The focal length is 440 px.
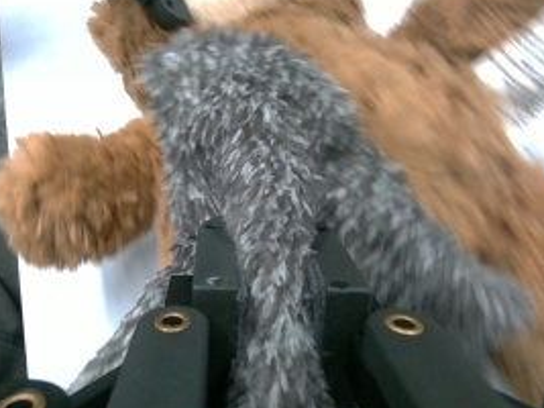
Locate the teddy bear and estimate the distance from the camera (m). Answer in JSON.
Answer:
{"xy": [449, 158], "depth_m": 0.122}

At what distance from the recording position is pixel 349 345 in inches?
3.12

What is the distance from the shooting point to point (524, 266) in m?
0.10

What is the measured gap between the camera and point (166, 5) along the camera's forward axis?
0.18 m

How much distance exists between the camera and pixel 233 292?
76 mm

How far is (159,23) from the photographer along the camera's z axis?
0.19 metres

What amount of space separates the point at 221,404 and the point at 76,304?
0.16 metres

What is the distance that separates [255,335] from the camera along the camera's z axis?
77 millimetres

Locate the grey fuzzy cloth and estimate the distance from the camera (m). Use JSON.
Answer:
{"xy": [255, 127], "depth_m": 0.109}

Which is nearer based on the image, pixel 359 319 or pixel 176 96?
pixel 359 319

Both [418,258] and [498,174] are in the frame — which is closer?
[418,258]

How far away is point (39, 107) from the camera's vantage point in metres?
0.29

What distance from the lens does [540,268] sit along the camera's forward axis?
10.3 cm

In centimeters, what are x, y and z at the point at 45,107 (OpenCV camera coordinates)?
(-15.6, -6.7, 29.0)

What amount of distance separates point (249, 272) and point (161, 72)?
0.08 meters

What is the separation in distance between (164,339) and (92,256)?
0.365 ft

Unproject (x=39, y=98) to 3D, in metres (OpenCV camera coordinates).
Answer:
(-0.163, -0.074, 0.295)

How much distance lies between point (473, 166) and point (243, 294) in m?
0.07

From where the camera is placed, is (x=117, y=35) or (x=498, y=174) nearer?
(x=498, y=174)
